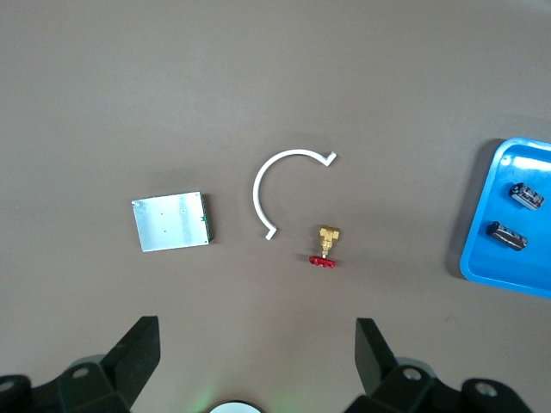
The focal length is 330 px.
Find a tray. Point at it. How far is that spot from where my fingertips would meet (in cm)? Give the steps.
Where the fingertips would meet: at (257, 336), depth ≈ 16.4 cm
Tray: at (491, 262), depth ≈ 62.5 cm
Forward = object depth − fingertip depth = 62.5 − 16.4 = 46.1 cm
Right of the fingertips ≈ 41.2 cm
Down from the fingertips ≈ 3.7 cm
Total distance = √(forward² + right² + down²) = √(46.1² + 41.2² + 3.7²) = 61.9 cm
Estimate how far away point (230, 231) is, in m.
0.647
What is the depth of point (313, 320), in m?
0.667
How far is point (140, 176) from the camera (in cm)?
63.9
